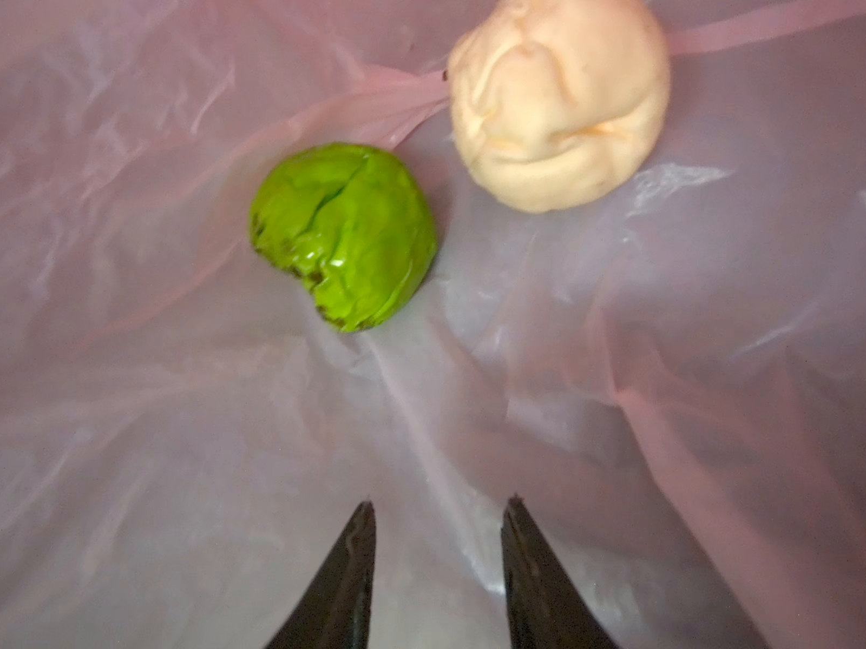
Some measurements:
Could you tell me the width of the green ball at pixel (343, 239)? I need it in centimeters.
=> ~7.1 centimeters
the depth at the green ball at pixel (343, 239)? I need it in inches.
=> ~5.2 inches
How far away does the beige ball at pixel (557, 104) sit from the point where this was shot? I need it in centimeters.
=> ~10.2 centimeters
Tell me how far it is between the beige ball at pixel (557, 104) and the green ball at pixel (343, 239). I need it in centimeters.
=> ~7.9 centimeters
